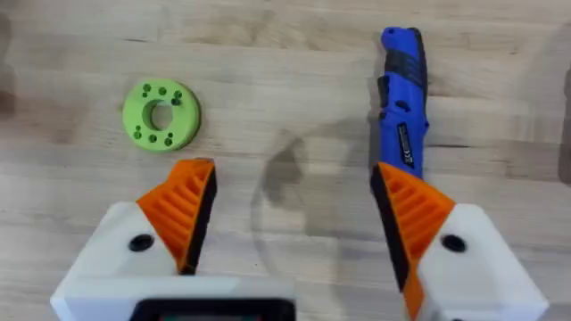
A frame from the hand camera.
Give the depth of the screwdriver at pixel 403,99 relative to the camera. 35.4 cm
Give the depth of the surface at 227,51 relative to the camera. 40.2 cm
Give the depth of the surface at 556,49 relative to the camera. 38.1 cm
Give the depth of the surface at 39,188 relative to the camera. 41.8 cm
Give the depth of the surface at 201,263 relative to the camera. 40.9 cm
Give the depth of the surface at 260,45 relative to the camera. 40.0 cm
